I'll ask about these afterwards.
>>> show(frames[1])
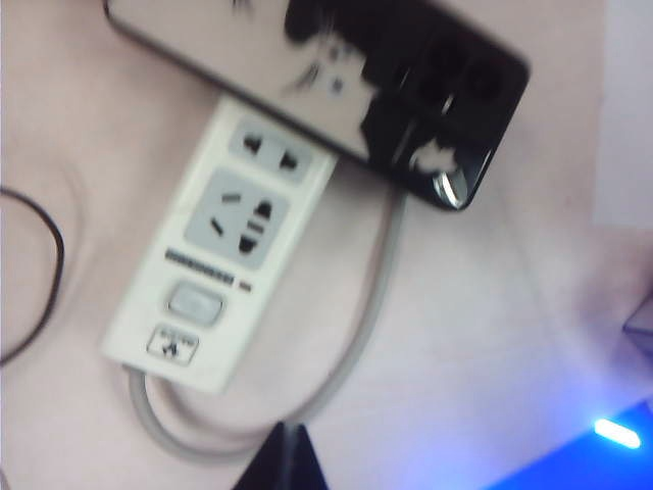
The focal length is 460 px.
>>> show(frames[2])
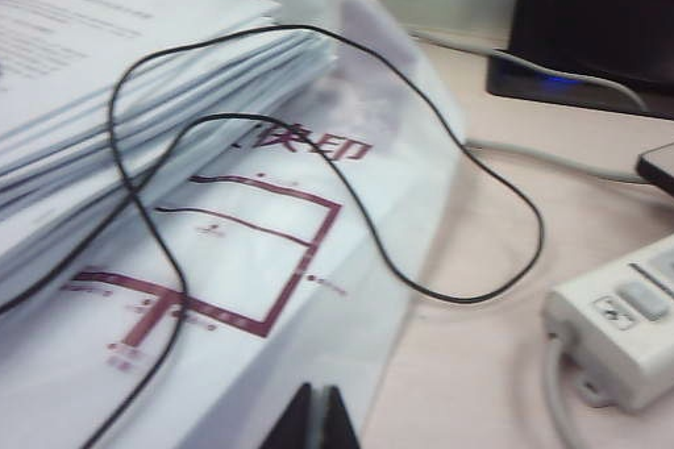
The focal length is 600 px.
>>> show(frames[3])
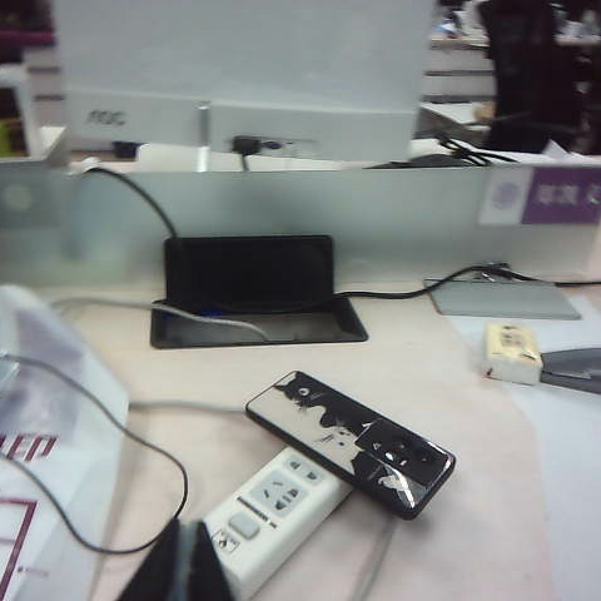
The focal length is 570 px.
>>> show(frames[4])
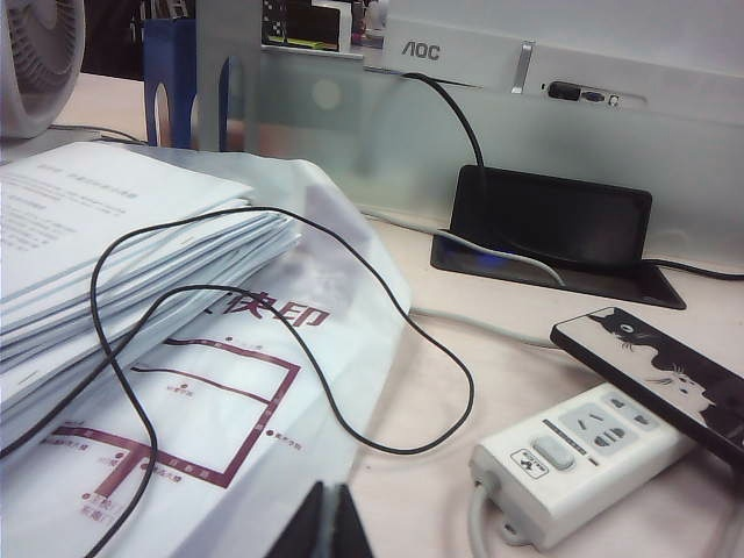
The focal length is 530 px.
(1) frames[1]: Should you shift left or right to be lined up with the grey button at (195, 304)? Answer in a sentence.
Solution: With respect to the fingers, the grey button at (195, 304) is located on the left.
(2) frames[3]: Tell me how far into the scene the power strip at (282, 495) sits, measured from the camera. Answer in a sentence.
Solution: Measured from the camera, the power strip at (282, 495) is 440 mm away.
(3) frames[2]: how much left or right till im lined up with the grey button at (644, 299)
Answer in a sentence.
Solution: With respect to the gripper tips, the lateral displacement of the grey button at (644, 299) is 131 mm to the right.
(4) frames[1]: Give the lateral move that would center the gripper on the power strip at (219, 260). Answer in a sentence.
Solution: Seen from the wrist camera, the power strip at (219, 260) is offset from the fingertips by 40 mm to the left.
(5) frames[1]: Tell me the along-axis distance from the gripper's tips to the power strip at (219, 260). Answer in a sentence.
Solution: Along the gripper's pointing direction, the power strip at (219, 260) lies ahead of the fingertips by 102 mm.
